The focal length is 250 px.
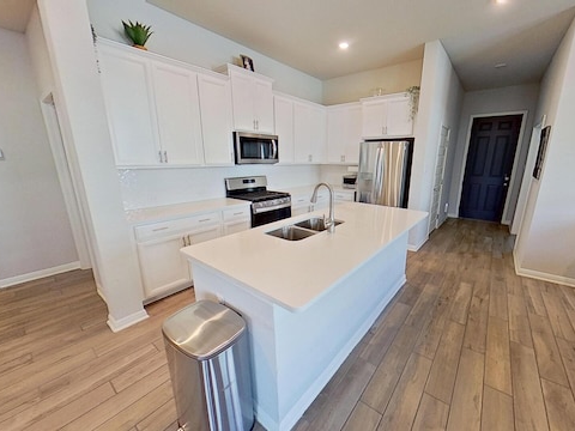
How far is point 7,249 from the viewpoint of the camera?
3137mm

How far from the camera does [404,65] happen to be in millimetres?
3859

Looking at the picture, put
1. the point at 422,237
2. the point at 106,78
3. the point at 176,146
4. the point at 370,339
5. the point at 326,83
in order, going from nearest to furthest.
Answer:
the point at 370,339
the point at 106,78
the point at 176,146
the point at 422,237
the point at 326,83

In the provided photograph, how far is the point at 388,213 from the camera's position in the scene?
234 cm

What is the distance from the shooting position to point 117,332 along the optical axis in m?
2.24

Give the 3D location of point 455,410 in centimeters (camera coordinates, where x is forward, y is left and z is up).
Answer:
(135, -100, -114)

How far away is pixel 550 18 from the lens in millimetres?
2371

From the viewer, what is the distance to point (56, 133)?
3144 mm

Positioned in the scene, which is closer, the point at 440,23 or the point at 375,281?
the point at 375,281

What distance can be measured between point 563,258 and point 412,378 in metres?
2.61

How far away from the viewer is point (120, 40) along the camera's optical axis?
2.64m

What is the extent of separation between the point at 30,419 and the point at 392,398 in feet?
6.82

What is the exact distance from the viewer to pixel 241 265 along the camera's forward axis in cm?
133

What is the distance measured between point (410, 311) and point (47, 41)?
352 centimetres

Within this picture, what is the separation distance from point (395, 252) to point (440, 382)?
114 cm

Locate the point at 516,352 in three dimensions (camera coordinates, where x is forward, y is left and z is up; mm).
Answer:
(1703, -1749, -1040)

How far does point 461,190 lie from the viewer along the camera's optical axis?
18.0 feet

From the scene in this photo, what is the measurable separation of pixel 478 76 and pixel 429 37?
6.85ft

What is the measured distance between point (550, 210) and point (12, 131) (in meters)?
6.07

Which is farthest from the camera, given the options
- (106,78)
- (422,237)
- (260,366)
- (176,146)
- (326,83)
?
(326,83)

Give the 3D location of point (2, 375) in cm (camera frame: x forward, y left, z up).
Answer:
(187, 189, -108)

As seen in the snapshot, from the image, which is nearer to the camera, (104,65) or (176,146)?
(104,65)

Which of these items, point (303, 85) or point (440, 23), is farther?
point (303, 85)
